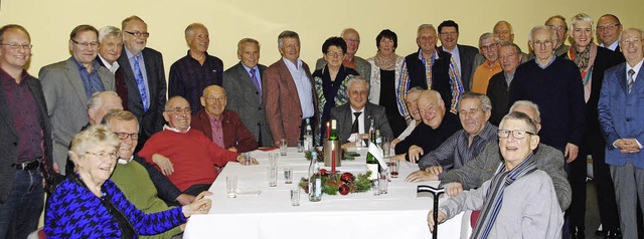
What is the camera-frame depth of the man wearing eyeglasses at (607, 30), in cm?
569.5
